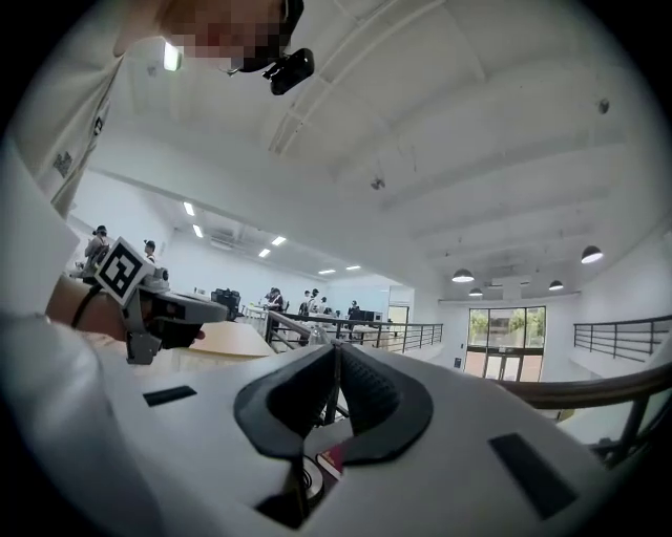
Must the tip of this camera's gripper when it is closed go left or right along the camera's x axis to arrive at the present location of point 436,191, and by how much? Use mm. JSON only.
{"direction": "right", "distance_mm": 2053}

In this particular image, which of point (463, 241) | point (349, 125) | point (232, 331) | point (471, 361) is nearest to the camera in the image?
point (232, 331)

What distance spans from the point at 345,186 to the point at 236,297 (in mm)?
4097

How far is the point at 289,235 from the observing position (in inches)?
95.69

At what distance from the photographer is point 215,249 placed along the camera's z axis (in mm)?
5531

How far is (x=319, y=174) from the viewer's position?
9.140 feet

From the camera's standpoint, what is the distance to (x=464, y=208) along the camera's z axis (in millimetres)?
2962

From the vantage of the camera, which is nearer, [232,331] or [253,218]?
[232,331]

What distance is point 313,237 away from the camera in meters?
2.72

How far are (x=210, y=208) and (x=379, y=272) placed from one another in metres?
3.60

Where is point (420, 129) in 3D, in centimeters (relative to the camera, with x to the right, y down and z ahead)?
(118.4, -198.3, 169.8)

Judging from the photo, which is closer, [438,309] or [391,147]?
[391,147]

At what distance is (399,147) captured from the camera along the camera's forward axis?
2.12 m

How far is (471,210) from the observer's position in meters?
2.93

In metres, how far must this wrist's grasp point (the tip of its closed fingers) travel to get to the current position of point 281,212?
2.59

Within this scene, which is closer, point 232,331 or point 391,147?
point 232,331

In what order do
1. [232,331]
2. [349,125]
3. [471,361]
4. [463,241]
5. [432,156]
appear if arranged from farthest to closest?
[471,361] → [463,241] → [432,156] → [349,125] → [232,331]

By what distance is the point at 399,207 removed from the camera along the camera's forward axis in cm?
354.2

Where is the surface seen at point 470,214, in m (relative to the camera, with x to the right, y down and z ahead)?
(3.189, -1.265, 3.052)

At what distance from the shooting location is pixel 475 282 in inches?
216.98

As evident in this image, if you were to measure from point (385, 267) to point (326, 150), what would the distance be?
296.2 cm

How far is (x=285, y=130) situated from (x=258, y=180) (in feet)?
2.79

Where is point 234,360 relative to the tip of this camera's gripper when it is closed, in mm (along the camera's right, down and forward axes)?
(-731, 614, 810)

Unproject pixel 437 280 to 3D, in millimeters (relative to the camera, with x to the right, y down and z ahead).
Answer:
(4193, 576, 6062)

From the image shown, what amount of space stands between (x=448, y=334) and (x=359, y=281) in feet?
16.34

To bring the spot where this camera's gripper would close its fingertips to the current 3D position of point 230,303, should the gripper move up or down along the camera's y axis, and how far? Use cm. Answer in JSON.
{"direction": "down", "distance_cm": 93.5}

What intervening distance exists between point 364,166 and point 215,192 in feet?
8.03
